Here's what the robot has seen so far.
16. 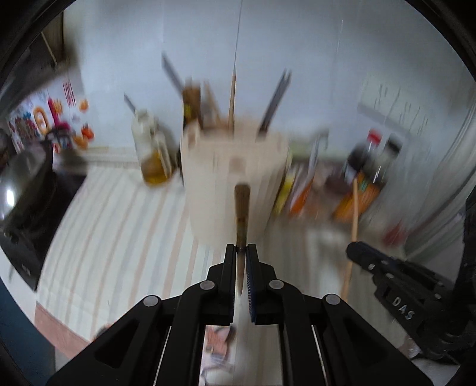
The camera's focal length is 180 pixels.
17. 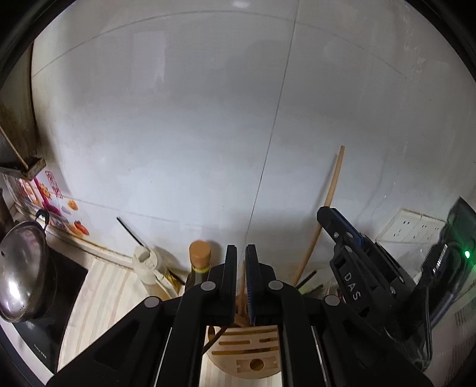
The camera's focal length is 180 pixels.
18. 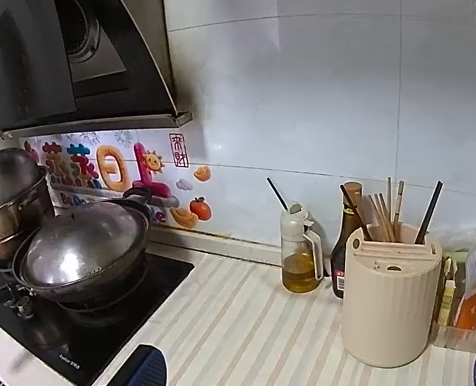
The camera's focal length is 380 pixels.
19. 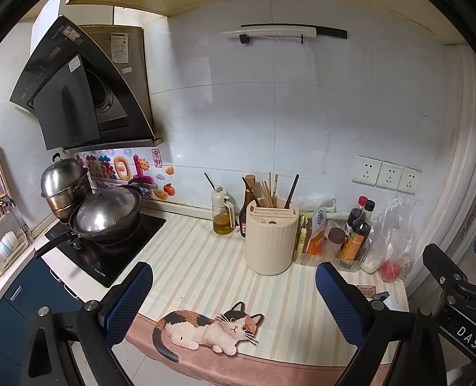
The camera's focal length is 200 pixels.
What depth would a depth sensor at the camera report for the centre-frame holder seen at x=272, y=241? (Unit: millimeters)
482
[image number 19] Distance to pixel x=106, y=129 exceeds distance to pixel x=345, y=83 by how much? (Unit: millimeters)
209
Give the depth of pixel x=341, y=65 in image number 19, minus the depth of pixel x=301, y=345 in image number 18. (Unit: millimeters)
-201
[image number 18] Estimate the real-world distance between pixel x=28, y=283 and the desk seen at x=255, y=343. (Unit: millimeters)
456
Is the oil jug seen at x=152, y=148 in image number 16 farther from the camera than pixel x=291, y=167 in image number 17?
yep
